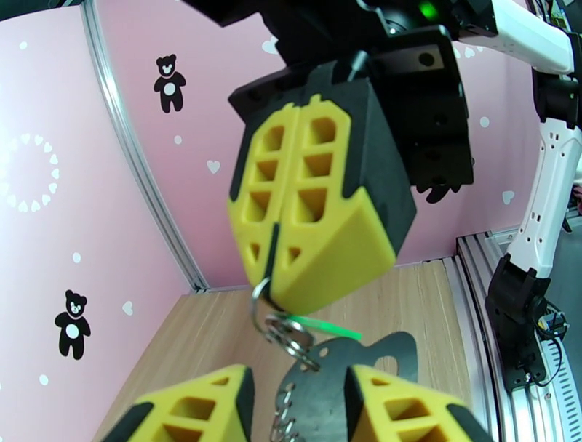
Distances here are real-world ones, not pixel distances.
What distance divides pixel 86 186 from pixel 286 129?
0.698 metres

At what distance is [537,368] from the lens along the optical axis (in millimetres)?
288

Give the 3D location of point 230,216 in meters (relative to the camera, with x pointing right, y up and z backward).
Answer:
(-0.023, 0.004, -0.101)

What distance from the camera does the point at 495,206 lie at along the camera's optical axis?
1.922 ft

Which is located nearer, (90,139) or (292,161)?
(292,161)

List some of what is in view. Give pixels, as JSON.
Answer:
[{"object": "green key", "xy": [324, 328]}, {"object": "keyring", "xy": [292, 339]}]

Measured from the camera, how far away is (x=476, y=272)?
526 millimetres

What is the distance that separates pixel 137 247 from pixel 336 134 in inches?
30.06

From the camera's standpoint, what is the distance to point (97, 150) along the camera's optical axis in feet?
2.021

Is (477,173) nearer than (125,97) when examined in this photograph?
Yes

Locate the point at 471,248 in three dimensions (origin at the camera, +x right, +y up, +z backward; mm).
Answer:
(375, -44, -590)

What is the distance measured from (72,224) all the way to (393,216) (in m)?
0.689

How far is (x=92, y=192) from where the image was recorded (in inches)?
23.30

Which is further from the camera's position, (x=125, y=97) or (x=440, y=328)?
(x=125, y=97)

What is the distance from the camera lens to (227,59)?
56.5 centimetres

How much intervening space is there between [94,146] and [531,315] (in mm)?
923

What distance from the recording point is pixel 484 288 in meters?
0.478

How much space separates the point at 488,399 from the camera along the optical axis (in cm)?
30.6
